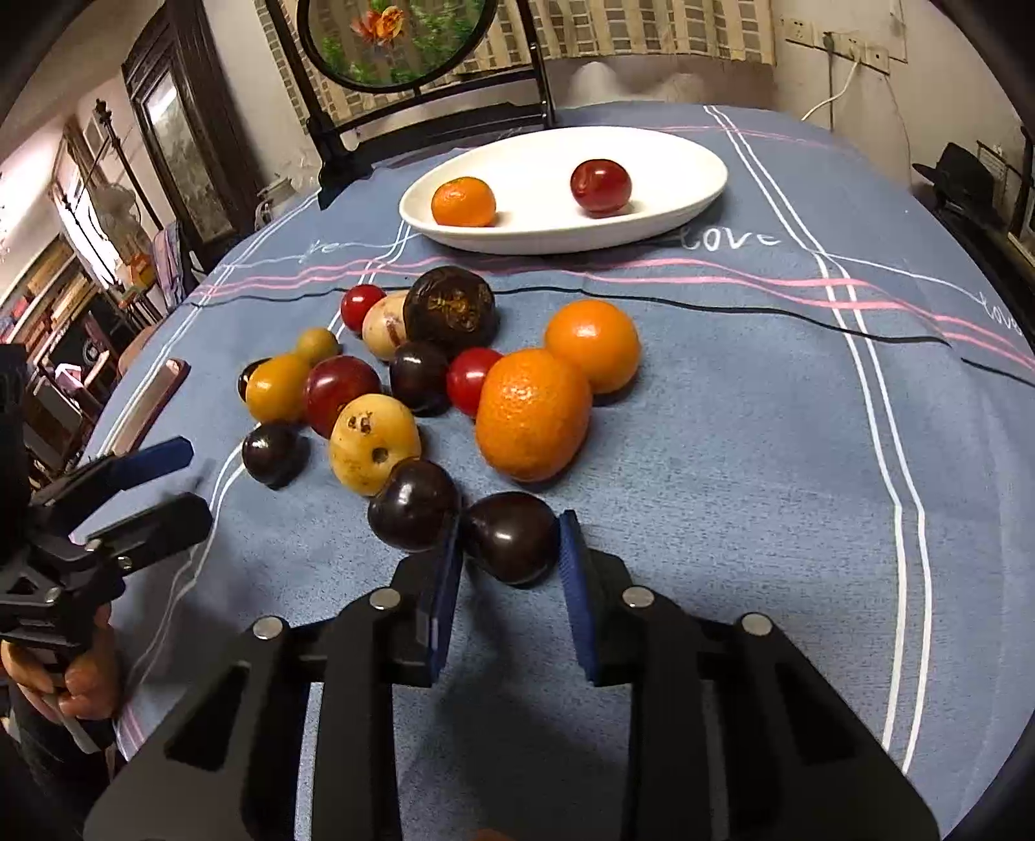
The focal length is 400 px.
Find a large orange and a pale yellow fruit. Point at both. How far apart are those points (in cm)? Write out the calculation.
Large orange: pixel (533, 410), depth ~ 11.6 cm
Pale yellow fruit: pixel (375, 433), depth ~ 13.5 cm
Difference in the image plane ~ 5.5 cm
Depth difference = 13.5 - 11.6 = 1.9 cm
Total distance = sqrt(difference in the image plane**2 + depth difference**2) = sqrt(5.5**2 + 1.9**2) = 5.8 cm
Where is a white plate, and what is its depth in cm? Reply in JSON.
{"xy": [677, 176], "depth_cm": 25.6}
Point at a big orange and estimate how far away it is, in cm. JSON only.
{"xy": [465, 202], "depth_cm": 23.7}
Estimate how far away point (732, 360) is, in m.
0.151
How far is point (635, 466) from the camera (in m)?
0.135
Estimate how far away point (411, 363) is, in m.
0.164
